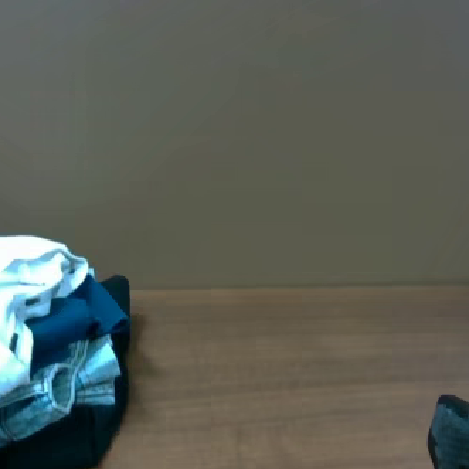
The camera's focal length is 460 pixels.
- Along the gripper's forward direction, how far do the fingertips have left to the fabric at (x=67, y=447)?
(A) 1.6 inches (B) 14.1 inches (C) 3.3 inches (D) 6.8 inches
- D
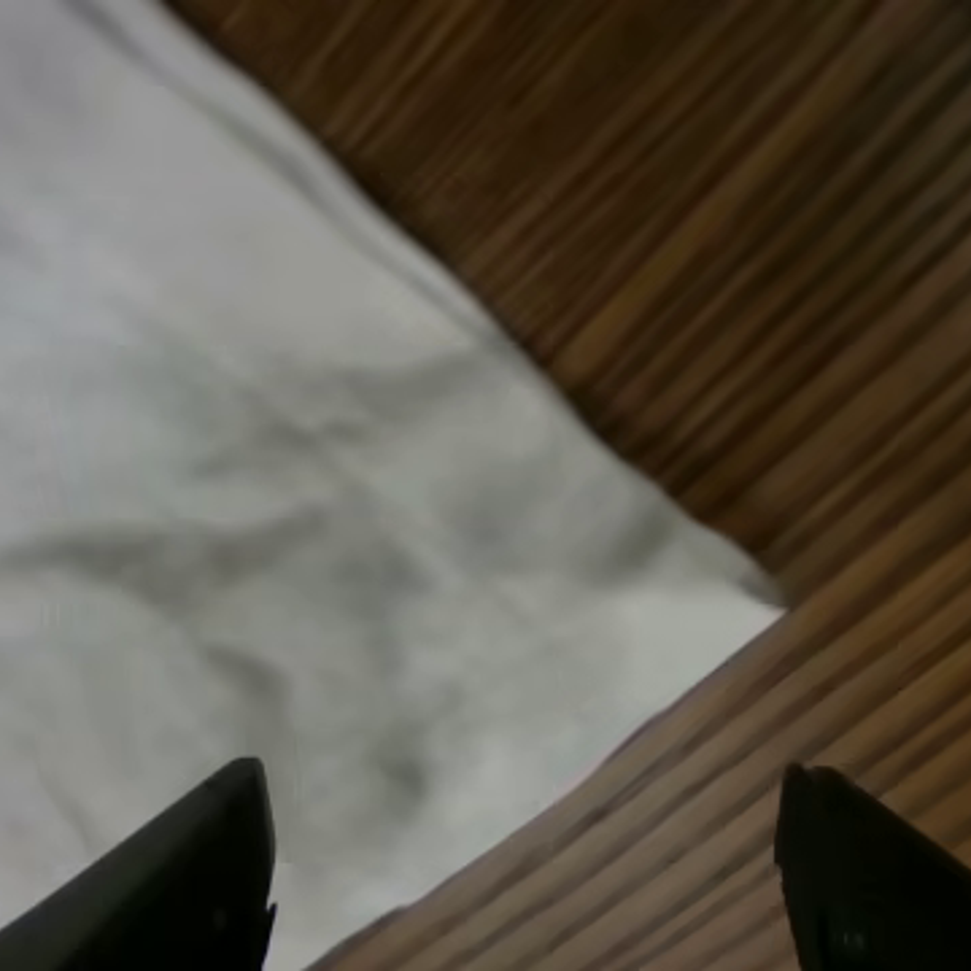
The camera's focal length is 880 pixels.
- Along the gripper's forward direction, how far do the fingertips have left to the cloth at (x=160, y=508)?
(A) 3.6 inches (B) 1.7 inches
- B
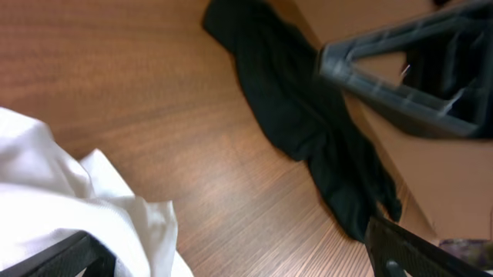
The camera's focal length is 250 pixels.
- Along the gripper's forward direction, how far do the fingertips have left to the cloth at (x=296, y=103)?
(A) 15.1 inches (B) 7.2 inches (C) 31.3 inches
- A
